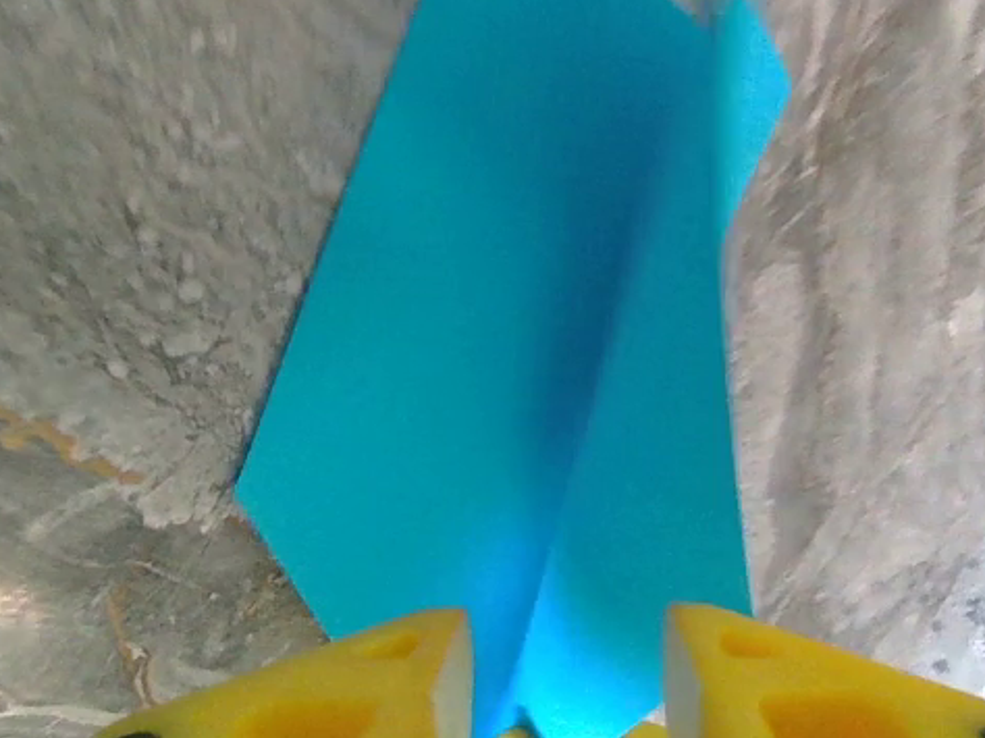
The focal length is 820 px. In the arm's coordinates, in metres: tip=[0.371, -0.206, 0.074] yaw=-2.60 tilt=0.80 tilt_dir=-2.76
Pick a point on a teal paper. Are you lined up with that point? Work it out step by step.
Teal paper: at (493, 435)
Where the gripper would land if lowered vertically: (300, 431)
Error right in the image ≈ 0.036 m
Error up in the image ≈ -0.019 m
Image right, in the arm's axes = (cos(yaw), sin(yaw)) = (cos(-2.60), sin(-2.60)) = (-0.857, -0.516)
Image up, in the arm's axes = (-sin(yaw), cos(yaw)) = (0.516, -0.857)
Move = error right × image right + error up × image up = 0.036 × (-0.857, -0.516) + (-0.019) × (0.516, -0.857) = (-0.041, -0.002) m
New position = tip + move = (0.371, -0.206) + (-0.041, -0.002) = (0.330, -0.208) m
Distance to move = √((-0.041)² + (-0.002)²) = 0.041 m
Lined up (within 0.02 m)? 0.041 ≥ 0.02, so no
